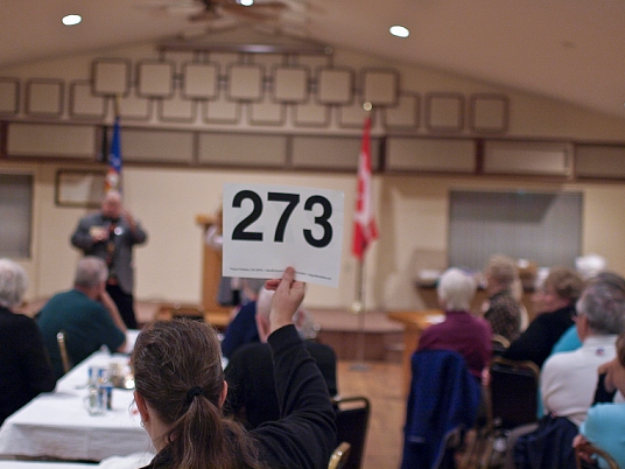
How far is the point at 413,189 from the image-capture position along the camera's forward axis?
35.0 ft

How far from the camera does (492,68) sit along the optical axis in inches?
372

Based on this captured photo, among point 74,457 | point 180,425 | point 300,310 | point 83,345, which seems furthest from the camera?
point 83,345

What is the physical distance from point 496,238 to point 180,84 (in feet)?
13.9

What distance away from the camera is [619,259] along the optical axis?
10594mm

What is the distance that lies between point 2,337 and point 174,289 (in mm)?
7087

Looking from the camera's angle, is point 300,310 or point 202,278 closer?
point 300,310

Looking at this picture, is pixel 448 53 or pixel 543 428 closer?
pixel 543 428

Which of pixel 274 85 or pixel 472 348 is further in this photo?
pixel 274 85

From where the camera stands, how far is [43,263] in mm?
10467

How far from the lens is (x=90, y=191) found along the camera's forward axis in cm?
1046

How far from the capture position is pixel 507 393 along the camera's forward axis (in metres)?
4.64

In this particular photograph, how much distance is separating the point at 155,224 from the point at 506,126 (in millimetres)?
4358

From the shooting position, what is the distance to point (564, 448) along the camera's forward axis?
11.1 ft

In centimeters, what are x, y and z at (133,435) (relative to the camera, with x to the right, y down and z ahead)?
(-66, 74, 324)

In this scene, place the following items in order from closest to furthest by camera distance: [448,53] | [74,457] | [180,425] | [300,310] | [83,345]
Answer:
[180,425] < [74,457] < [300,310] < [83,345] < [448,53]

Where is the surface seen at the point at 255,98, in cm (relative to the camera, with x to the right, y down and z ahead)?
(-68, -162, 1045)

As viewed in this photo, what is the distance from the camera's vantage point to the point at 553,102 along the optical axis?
1044 centimetres

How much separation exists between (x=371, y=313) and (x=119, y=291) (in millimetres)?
3786

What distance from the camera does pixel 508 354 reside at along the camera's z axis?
4743 millimetres

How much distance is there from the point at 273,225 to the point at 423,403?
3.03 meters

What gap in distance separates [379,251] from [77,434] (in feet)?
25.0

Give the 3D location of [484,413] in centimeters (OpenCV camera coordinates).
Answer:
(103, 107, 531)
